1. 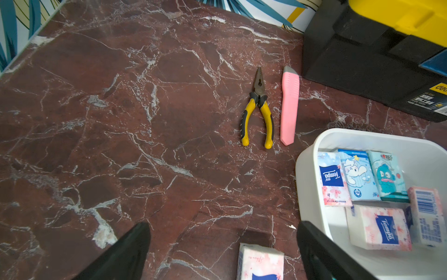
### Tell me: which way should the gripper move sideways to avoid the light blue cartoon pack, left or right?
Left

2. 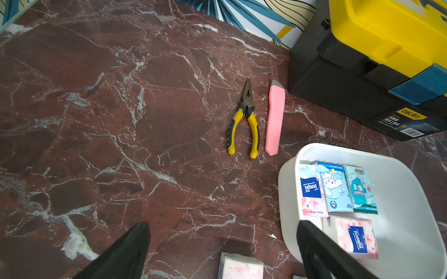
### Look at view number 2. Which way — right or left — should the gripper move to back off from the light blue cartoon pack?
Left

